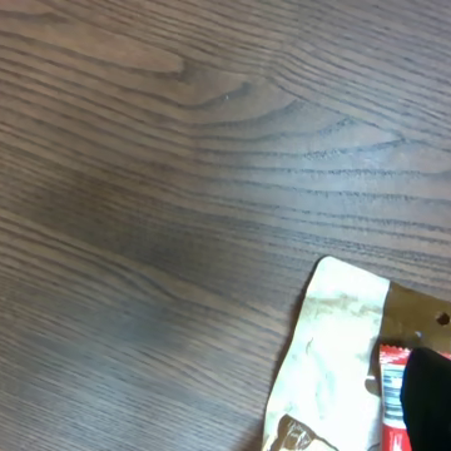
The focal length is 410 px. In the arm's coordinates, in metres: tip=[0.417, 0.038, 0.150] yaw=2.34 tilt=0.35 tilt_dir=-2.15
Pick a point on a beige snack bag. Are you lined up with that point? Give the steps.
Beige snack bag: at (363, 312)
Spot straight below the gripper: (200, 253)
Offset right in the image ≈ 0.098 m
Offset up in the image ≈ -0.032 m
Image right, in the arm's axes = (cos(yaw), sin(yaw)) = (cos(2.34), sin(2.34)) = (-0.696, 0.718)
Image up, in the arm's axes = (-sin(yaw), cos(yaw)) = (-0.718, -0.696)
Move = offset right * image right + offset up * image up = 0.098 * (-0.696, 0.718) + (-0.032) * (-0.718, -0.696) = (-0.045, 0.093) m
Target = tip + move = (0.417, 0.038) + (-0.045, 0.093) = (0.372, 0.131) m
Length of the move = sqrt((-0.045)^2 + 0.093^2) = 0.103 m
Lined up (within 0.02 m)? 0.103 >= 0.02, so no
